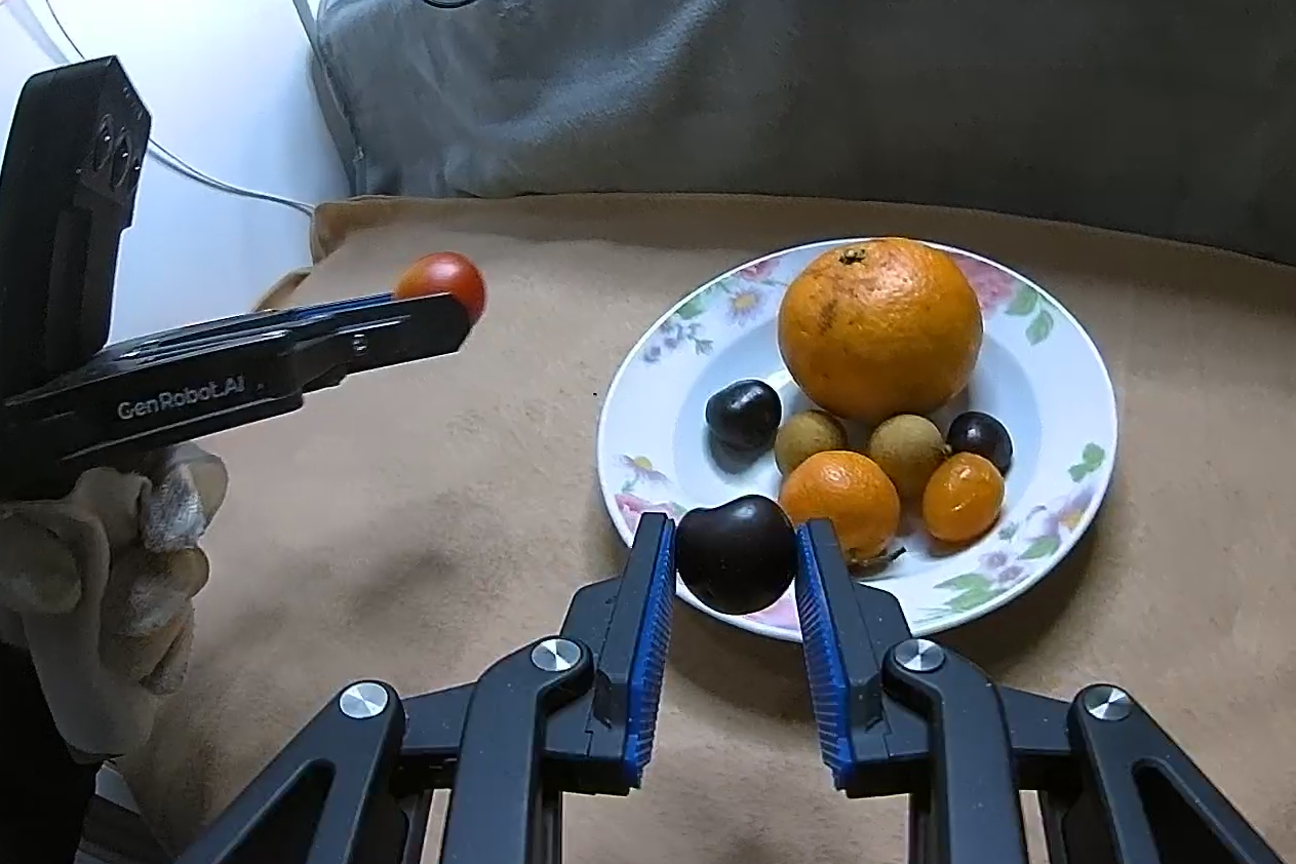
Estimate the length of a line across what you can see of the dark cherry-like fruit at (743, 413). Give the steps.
True span ≈ 2.6 cm
Opposite edges: (743, 381), (743, 453)
Span in the image = 453 − 381 = 72 px
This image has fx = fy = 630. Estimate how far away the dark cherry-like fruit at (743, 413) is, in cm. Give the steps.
Depth = focal length × true span / span in the image = 630 × 2.6 / 72 = 22.8 cm
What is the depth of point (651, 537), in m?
0.11
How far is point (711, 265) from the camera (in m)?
0.33
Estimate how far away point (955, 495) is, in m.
0.18
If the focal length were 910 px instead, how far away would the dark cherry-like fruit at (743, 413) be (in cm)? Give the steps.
Depth = focal length × true span / span in the image = 910 × 2.6 / 72 = 32.9 cm
